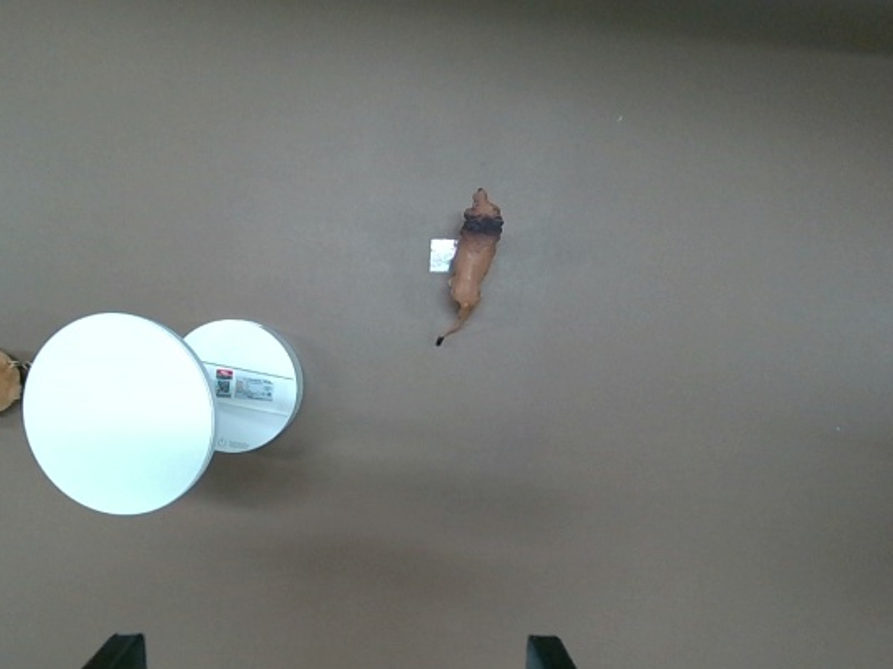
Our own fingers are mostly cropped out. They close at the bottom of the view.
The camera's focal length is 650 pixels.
Operator: What is the Euclidean distance from the gripper fingertips to the round white stand at (118, 413)?
Robot: about 10.0 inches
